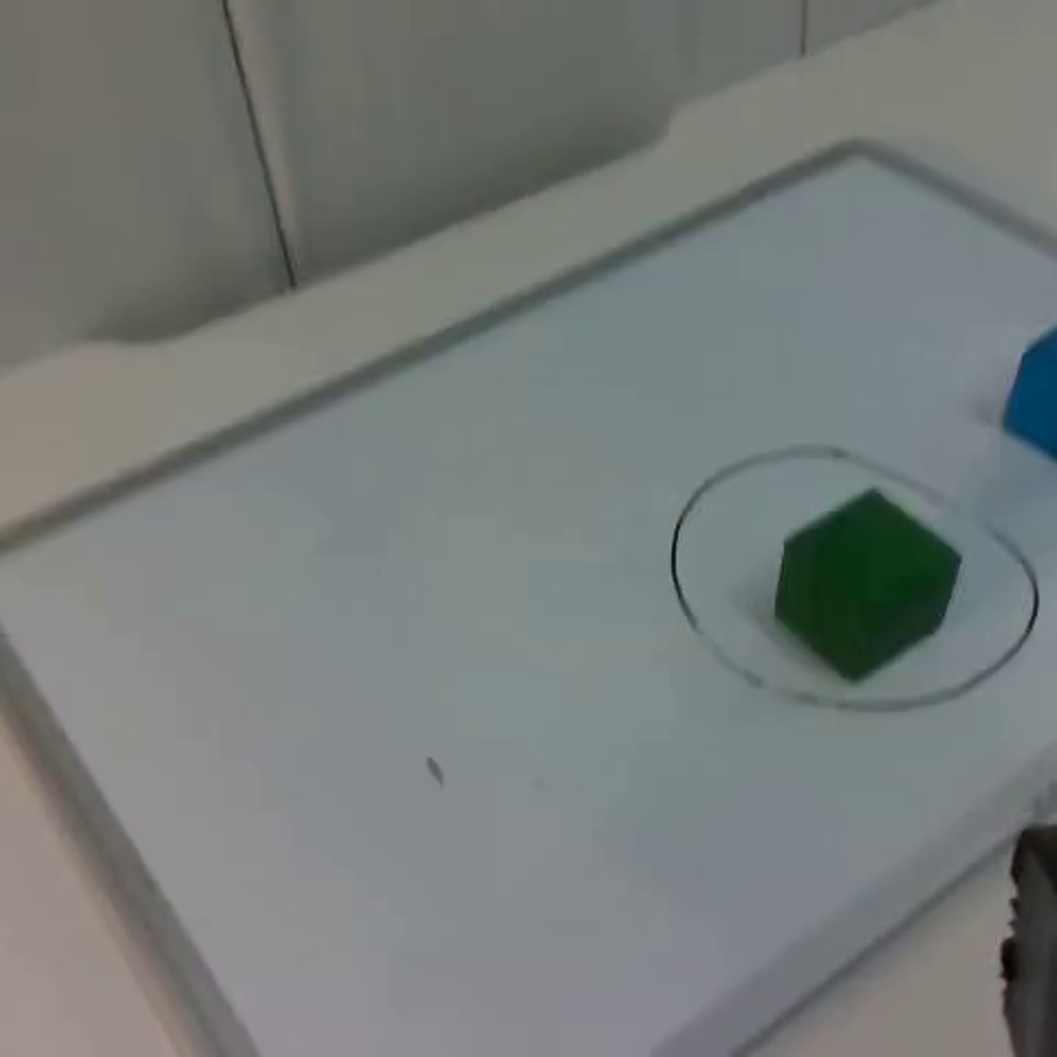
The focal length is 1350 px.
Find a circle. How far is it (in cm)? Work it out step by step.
Pixel: (752, 505)
Opposite edges: (681, 515), (1012, 660)
Span in pixels = sqrt((1012 - 681)**2 + (660 - 515)**2) = 361 px
Real span ~ 15.2 cm
Depth = focal length * real span / span in pixels = 1350 * 15.2 / 361 = 56.8 cm
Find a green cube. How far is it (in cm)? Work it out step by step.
Pixel: (868, 573)
Opposite edges: (810, 646), (917, 520)
Span in pixels = sqrt((917 - 810)**2 + (646 - 520)**2) = 165 px
Real span ~ 6.3 cm
Depth = focal length * real span / span in pixels = 1350 * 6.3 / 165 = 51.5 cm
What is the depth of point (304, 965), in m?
0.457
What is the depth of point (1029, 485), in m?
0.606
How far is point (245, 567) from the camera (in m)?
0.592
